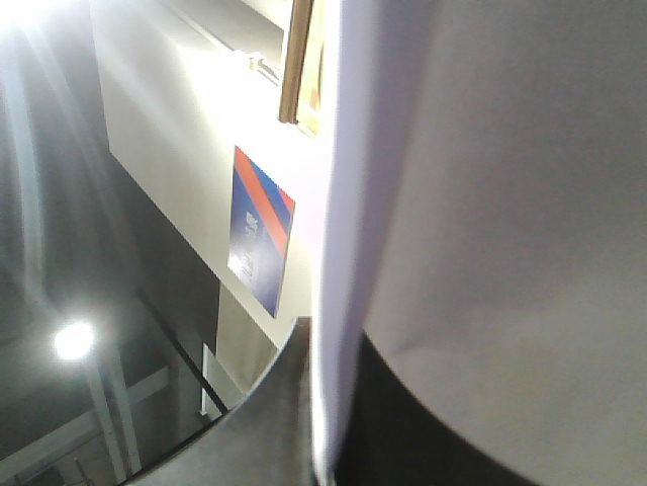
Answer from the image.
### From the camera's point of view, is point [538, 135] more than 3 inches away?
Yes

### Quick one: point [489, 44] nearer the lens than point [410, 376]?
Yes

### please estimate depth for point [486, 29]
6.2 inches

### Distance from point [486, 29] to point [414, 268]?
3.3 inches

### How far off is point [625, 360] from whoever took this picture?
7.1 inches

